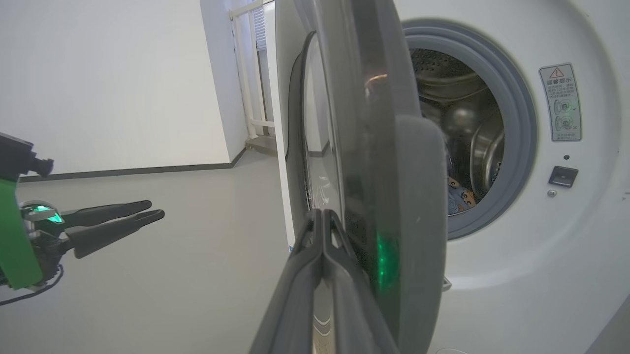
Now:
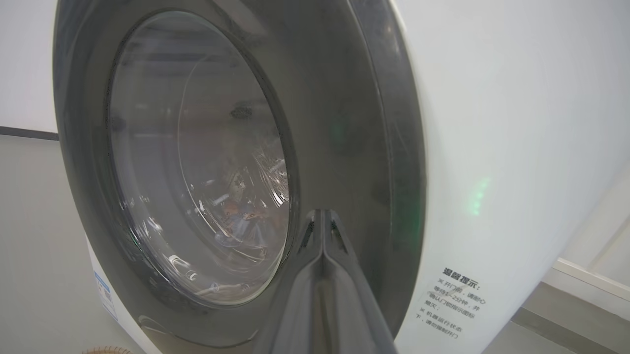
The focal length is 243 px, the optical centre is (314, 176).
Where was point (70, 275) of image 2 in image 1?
[272, 251]
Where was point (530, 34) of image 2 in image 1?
out of view
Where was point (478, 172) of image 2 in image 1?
out of view
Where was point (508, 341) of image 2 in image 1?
out of view
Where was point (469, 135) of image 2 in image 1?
out of view
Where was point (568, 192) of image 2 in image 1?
out of view
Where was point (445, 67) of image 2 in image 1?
out of view
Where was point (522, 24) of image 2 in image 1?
out of view
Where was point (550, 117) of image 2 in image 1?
out of view
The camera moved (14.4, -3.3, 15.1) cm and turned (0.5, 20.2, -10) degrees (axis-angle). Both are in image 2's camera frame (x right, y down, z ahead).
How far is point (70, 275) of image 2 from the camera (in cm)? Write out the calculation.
Same point in image 1: (272, 251)
Lens distortion: too large to triangulate
Depth ≈ 56.9 cm
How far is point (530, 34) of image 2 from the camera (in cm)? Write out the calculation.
Same point in image 1: out of view, so can't triangulate
Depth ≈ 9.3 cm
